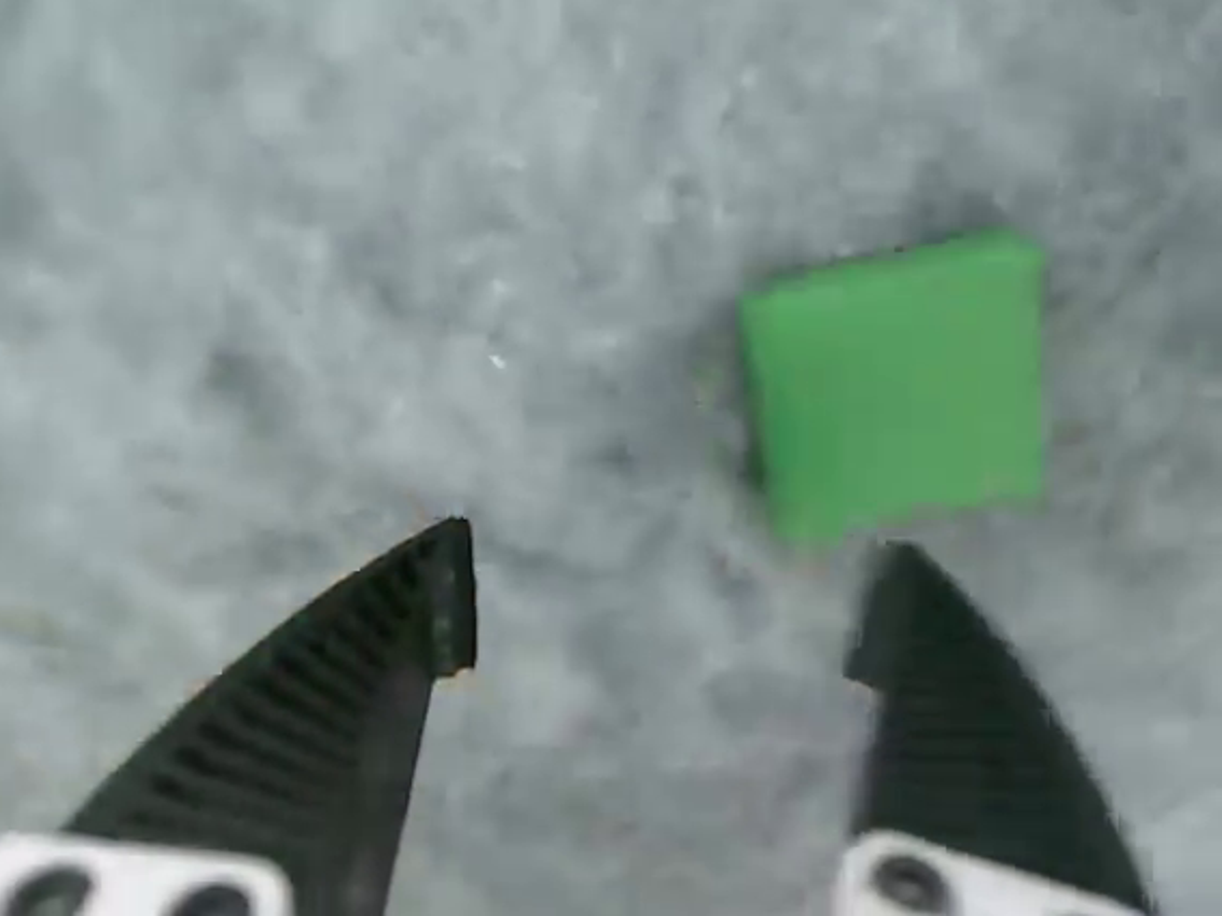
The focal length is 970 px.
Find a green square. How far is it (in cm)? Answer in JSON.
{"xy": [893, 365], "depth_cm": 13.0}
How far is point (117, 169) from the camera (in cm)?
12.8
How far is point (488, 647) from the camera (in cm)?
15.7
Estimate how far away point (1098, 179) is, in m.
0.131
